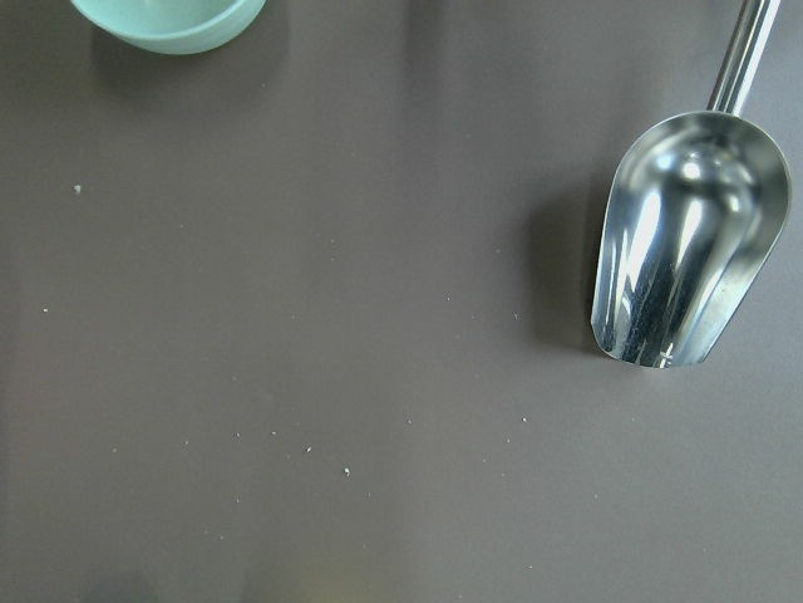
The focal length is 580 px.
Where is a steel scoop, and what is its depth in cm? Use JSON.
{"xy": [698, 201], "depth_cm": 33.7}
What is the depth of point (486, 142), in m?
0.373
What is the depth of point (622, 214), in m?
0.330
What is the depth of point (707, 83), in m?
0.369
